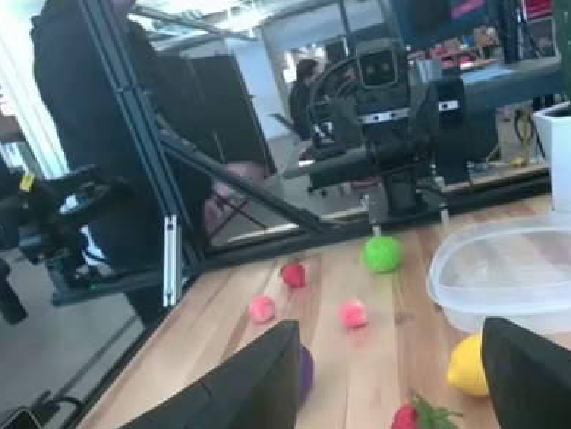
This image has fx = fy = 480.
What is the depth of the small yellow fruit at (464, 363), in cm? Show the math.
Actual size ≈ 3.9 cm
Edges: (462, 341), (469, 395)
Apparent size = √((469 - 462)² + (395 - 341)²) = 54 px
Distance from the camera = focal length · actual size / apparent size = 480 · 3.9 / 54 = 34.7 cm
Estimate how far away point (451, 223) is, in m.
0.71
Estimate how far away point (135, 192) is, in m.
0.85
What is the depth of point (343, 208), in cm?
93.4
